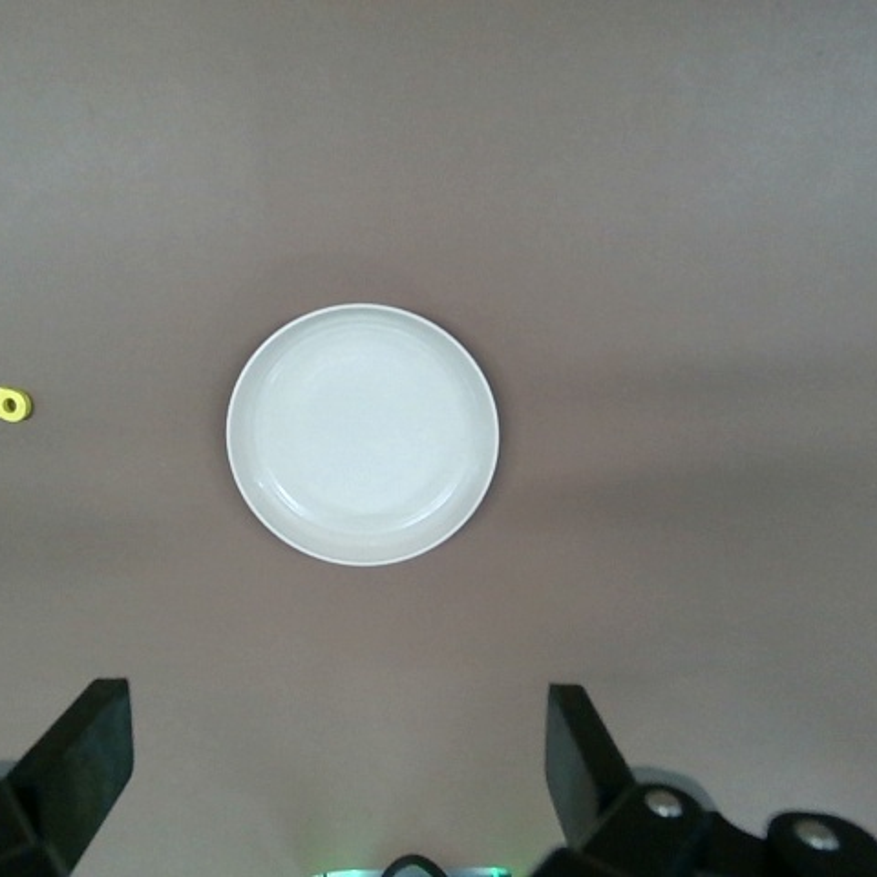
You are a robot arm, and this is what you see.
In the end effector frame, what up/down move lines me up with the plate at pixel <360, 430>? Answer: 0.025 metres up
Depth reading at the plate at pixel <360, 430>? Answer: approx. 0.534 metres
